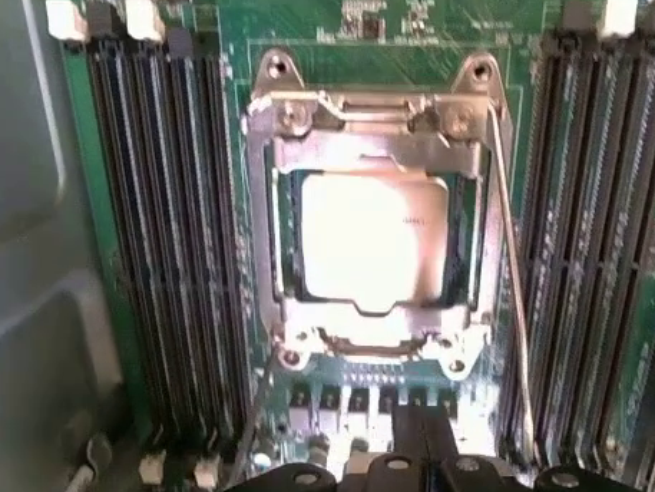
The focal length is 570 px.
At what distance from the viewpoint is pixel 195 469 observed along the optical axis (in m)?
0.200

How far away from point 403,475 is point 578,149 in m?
0.101

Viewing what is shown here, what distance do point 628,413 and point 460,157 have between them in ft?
0.361

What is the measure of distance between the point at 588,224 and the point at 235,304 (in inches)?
4.41

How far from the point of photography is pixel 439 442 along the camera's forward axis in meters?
0.124

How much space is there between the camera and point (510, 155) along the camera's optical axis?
15.6 cm

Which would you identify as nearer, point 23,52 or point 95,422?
point 23,52

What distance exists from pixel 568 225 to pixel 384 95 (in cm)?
6.5

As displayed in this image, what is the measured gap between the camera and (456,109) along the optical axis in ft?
0.491

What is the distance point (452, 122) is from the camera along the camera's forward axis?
0.495 feet

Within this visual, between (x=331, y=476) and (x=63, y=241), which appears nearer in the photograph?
(x=331, y=476)

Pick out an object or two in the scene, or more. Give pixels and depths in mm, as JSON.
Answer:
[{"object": "thin metal locking lever", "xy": [518, 311], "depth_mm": 172}, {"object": "silvery cpu cover", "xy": [369, 129], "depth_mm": 155}, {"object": "green motherboard", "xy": [416, 0], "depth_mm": 147}]

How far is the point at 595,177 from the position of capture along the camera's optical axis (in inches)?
6.02

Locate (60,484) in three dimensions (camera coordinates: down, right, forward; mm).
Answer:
(76, -85, 184)

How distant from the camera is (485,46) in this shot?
0.149 m

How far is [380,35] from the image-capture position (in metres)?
0.152

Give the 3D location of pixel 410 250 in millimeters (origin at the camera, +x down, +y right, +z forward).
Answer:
(1, 25, 165)

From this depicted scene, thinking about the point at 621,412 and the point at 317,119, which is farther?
the point at 621,412
